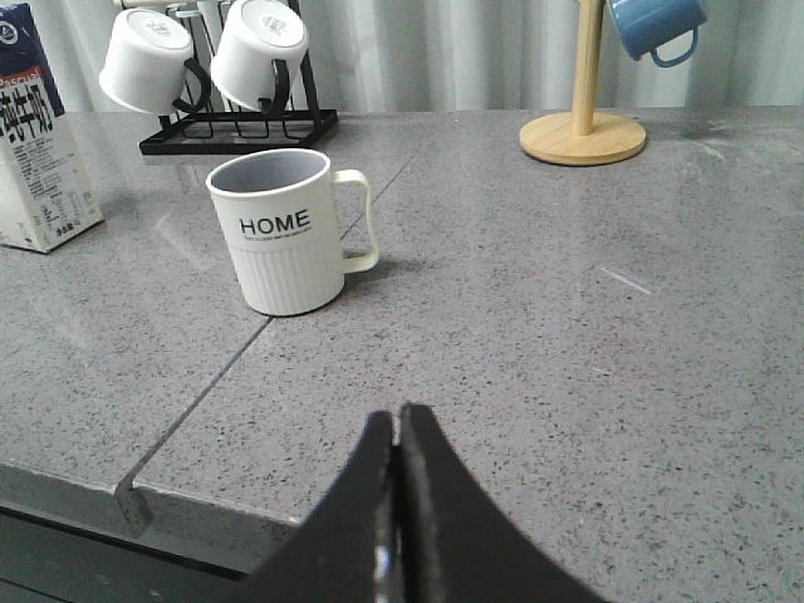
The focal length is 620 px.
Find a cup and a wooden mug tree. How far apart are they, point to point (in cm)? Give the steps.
Cup: at (271, 195), depth ~ 38.2 cm
Wooden mug tree: at (582, 137), depth ~ 63.6 cm
Gap across the image ~ 28.3 cm
Depth gap = 63.6 - 38.2 = 25.4 cm
Straight-line distance = sqrt(gap across the image**2 + depth gap**2) = sqrt(28.3**2 + 25.4**2) = 38.0 cm
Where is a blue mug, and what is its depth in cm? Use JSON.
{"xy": [648, 24], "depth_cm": 55.0}
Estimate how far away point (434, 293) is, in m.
0.442
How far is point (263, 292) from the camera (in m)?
0.425
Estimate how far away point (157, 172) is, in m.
0.728
